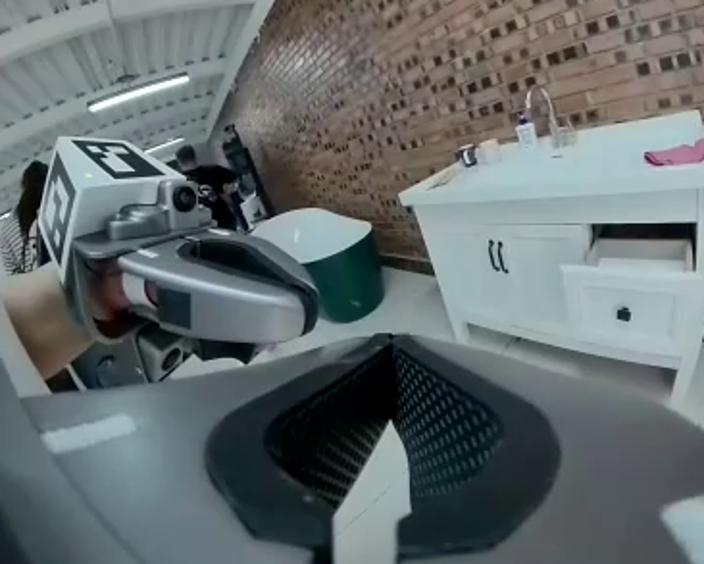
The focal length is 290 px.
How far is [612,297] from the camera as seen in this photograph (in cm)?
48.9

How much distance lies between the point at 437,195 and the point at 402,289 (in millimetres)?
1141

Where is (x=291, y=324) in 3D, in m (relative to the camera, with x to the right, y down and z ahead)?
(-0.027, 0.019, 0.134)

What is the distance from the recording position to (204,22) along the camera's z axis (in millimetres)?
2496

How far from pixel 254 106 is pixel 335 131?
187.5 centimetres

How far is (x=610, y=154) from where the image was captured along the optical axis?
1.972ft

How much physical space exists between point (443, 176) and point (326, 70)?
145.7cm

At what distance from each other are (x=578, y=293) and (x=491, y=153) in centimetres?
80.5

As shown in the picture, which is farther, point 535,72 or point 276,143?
point 276,143

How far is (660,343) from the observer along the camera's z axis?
43.7 centimetres

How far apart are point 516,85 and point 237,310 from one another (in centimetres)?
135.4

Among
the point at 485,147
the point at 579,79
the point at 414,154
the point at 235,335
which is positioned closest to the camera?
the point at 235,335

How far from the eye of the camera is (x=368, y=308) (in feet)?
6.424

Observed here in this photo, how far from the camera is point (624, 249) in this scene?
576 mm

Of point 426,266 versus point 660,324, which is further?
point 426,266

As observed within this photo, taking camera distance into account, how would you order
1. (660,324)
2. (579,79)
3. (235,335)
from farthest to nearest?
(579,79), (660,324), (235,335)

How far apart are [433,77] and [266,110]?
2.501m

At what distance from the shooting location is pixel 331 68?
176.1 cm

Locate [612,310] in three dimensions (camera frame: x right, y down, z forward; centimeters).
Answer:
(56.0, 10.0, 50.4)

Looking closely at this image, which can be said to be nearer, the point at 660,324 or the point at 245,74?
the point at 660,324

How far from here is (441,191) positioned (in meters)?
0.947

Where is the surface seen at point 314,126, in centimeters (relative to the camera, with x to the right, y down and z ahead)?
(-37.4, -135.1, 233.6)

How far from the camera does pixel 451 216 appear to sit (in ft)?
3.265
